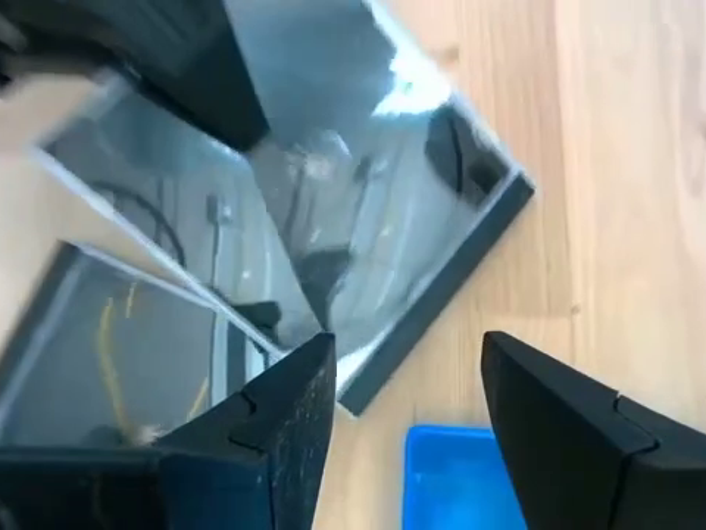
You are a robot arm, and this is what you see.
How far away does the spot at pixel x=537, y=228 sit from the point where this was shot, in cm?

21.3 centimetres

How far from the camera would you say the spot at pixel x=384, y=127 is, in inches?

7.7 inches

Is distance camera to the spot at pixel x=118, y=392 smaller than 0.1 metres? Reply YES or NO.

NO

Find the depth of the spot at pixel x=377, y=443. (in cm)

19.8 centimetres

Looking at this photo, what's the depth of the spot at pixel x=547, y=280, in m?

0.208 metres

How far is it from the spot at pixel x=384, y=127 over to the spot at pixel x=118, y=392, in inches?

6.4 inches

